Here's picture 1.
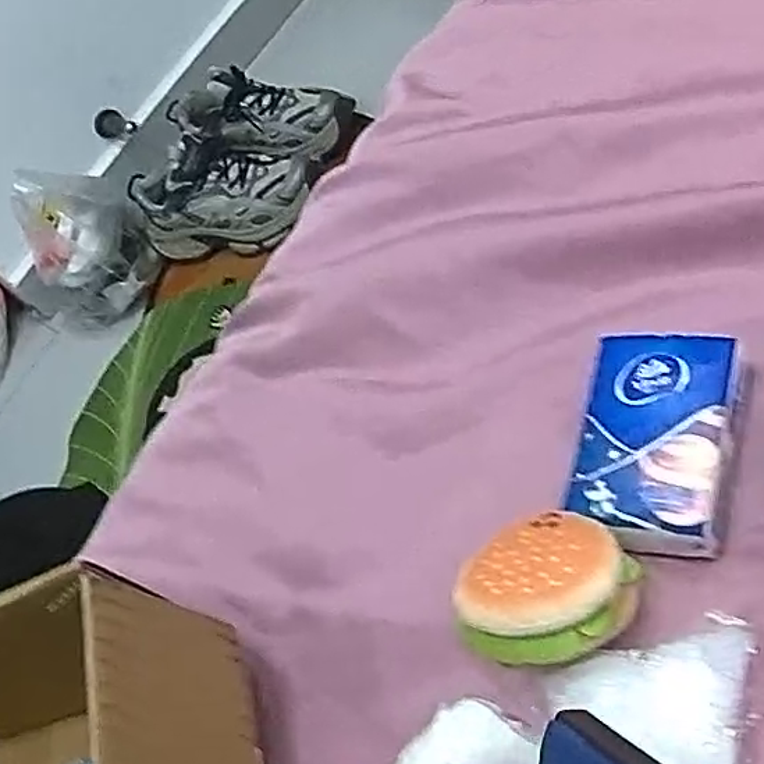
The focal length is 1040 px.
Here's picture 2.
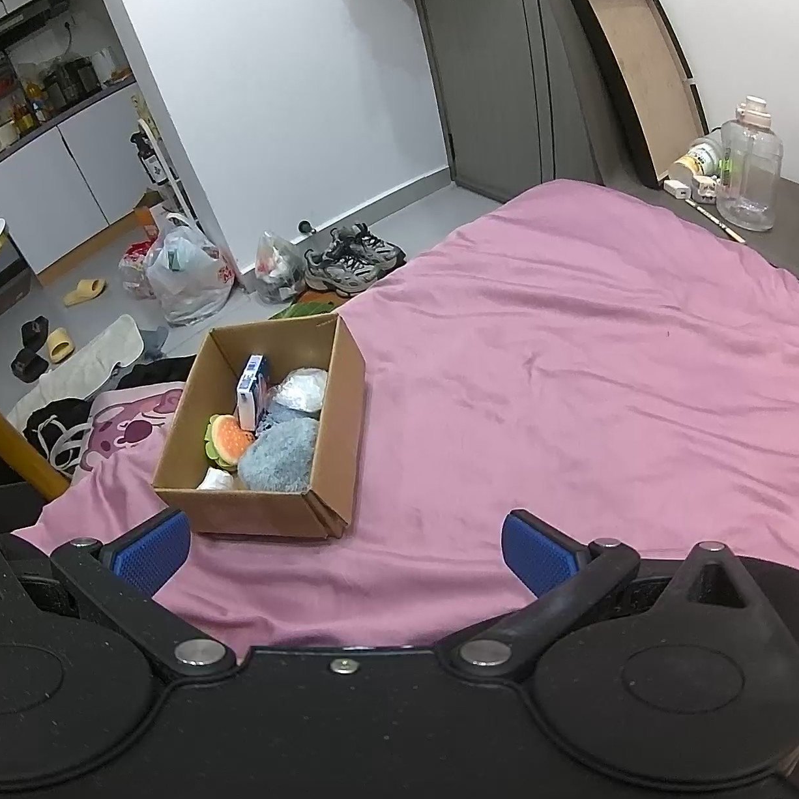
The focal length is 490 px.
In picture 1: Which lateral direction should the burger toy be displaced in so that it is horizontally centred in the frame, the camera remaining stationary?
Left.

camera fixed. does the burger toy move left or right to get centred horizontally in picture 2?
Right.

